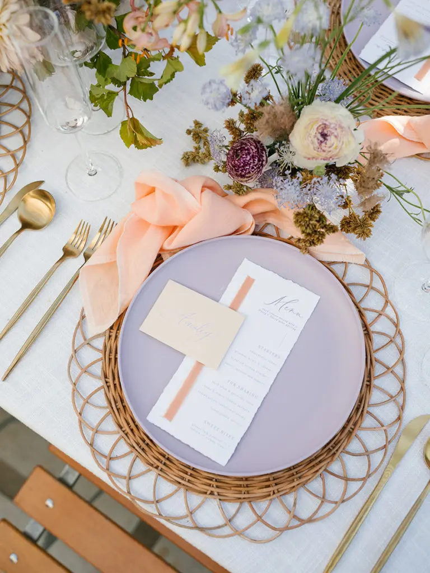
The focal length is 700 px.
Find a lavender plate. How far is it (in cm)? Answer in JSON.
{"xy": [299, 379], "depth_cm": 75.3}
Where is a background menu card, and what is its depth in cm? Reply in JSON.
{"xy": [240, 367], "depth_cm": 75.9}
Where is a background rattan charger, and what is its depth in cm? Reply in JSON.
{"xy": [247, 494], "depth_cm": 72.3}
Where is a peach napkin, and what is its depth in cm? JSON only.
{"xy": [173, 231], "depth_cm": 82.7}
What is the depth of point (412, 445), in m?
0.761
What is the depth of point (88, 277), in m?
0.814
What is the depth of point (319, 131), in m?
0.662
